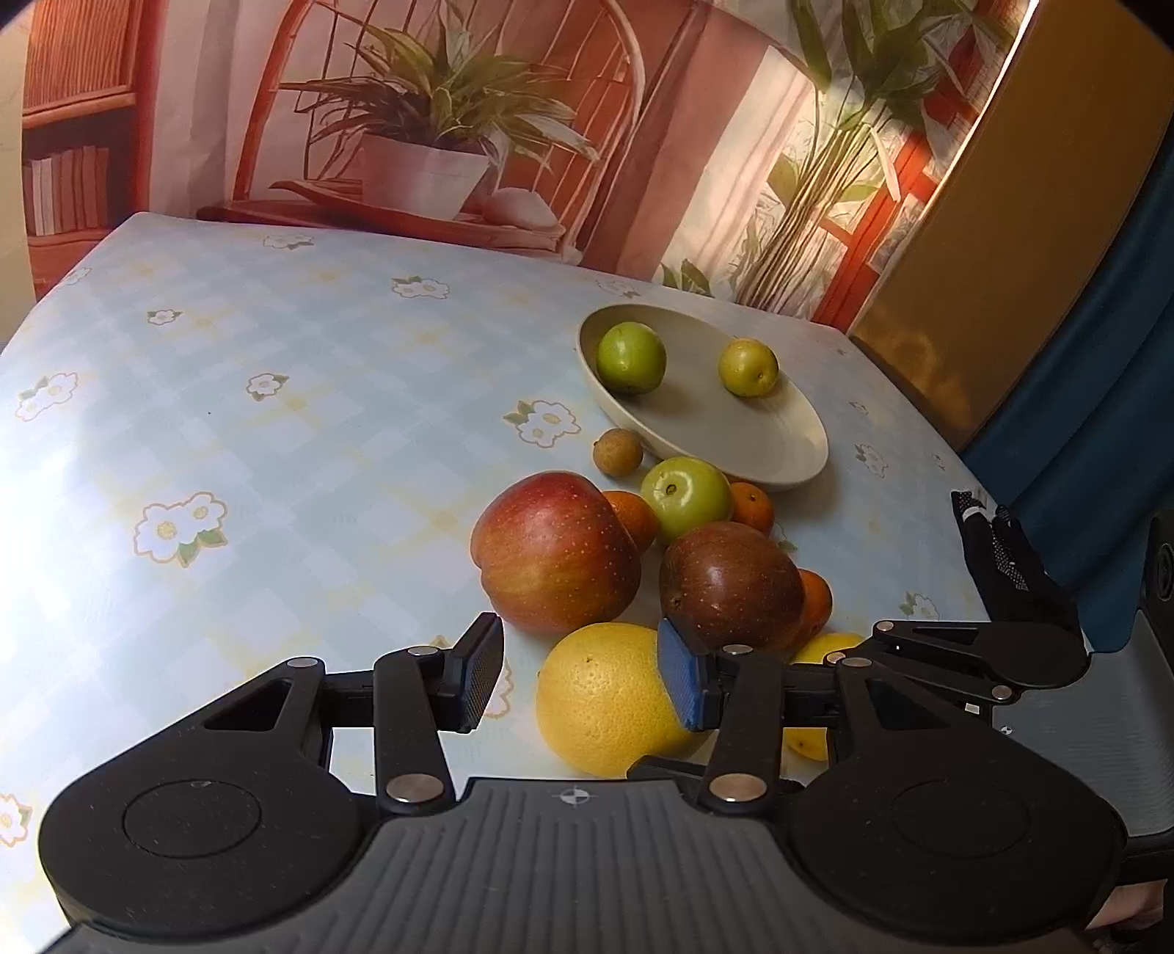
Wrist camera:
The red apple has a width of 6.8 cm.
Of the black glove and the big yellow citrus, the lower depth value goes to the big yellow citrus.
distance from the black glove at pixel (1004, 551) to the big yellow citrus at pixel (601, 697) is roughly 45.8 cm
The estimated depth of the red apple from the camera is 19.8 cm.
